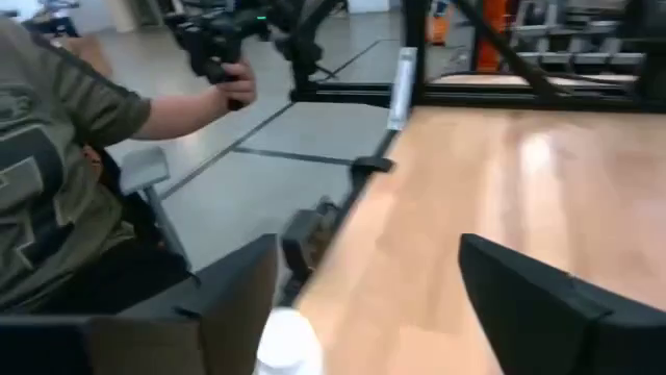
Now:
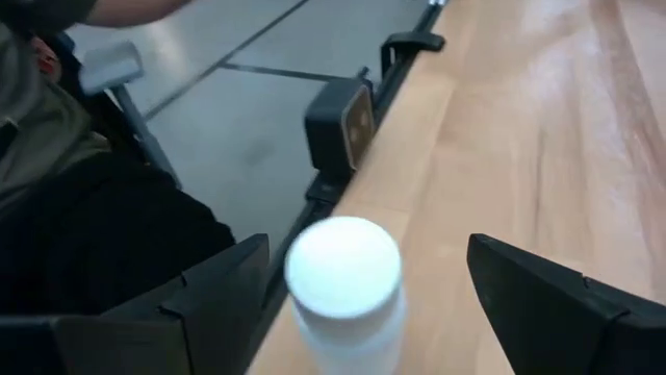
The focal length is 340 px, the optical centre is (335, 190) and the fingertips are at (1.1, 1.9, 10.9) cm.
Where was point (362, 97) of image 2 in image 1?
[318, 223]
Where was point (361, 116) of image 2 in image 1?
[318, 235]
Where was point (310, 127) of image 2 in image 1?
[284, 244]
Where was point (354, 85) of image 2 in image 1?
[312, 216]
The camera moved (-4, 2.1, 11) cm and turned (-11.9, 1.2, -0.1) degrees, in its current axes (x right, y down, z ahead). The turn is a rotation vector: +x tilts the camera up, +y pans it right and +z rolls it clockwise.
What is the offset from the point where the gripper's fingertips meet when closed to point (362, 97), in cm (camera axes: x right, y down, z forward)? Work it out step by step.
Same point in image 1: (318, 223)
Lens distortion: small
With the camera's turn undone = (318, 223) rotated by (11.9, -1.2, 0.1) degrees = (311, 152)
Parallax in y = 152 - 97 = 55 px
Pixels from centre = 152 - 190 = -38 px
Depth = (focal length × move down - pixels from centre × move ahead) / parallax = (340 × 2.1 - (-38) × 11) / 55 = (714 - (-418)) / 55 = 1132 / 55 = 20.6 cm
Right of the camera = (x - centre x) × depth / focal length = (362 - 335) × 20.6 / 340 = 1.6 cm
Down from the camera = (y - centre y) × depth / focal length = (97 - 190) × 20.6 / 340 = -5.6 cm
From the fingertips = (right, down, depth) - fingertips = (1.6, -5.6, 20.6) - (1.1, 1.9, 10.9) = (0.5, -7.5, 9.7) cm
Would closing now pinch that exact spot? no
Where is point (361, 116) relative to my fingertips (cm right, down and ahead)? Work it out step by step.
Same point in image 1: (318, 235)
Lens distortion: small
With the camera's turn undone = (318, 235) rotated by (11.9, -1.2, 0.1) degrees = (311, 164)
Parallax in x = 311 - 361 = -50 px
Pixels from centre = 311 - 335 = -24 px
Depth = (focal length × move right - pixels from centre × move ahead) / parallax = (340 × (-4) - (-24) × 11) / (-50) = (-1360 - (-264)) / (-50) = -1096 / (-50) = 21.9 cm
Right of the camera = (x - centre x) × depth / focal length = (361 - 335) × 21.9 / 340 = 1.7 cm
Down from the camera = (y - centre y) × depth / focal length = (116 - 190) × 21.9 / 340 = -4.8 cm
From the fingertips = (right, down, depth) - fingertips = (1.7, -4.8, 21.9) - (1.1, 1.9, 10.9) = (0.6, -6.7, 11.0) cm
Would closing now pinch that exact spot? no
